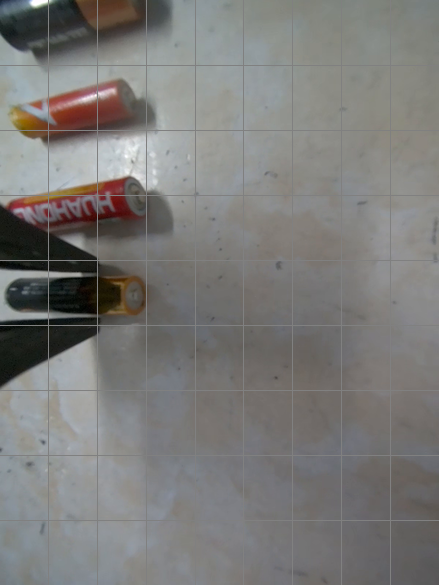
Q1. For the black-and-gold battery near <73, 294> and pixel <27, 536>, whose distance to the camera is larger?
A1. pixel <27, 536>

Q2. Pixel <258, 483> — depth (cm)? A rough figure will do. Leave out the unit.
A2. 9

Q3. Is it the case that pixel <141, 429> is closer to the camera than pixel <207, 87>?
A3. No

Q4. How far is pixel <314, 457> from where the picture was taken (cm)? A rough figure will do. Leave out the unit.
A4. 9

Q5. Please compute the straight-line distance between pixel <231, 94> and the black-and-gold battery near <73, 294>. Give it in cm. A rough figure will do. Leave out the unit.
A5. 8

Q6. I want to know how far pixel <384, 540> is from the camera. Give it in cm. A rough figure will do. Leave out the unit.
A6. 8

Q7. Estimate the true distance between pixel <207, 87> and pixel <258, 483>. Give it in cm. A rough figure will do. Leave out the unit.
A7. 14

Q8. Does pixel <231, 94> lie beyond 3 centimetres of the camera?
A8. Yes

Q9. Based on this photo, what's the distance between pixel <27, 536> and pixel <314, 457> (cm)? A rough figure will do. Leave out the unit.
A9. 14

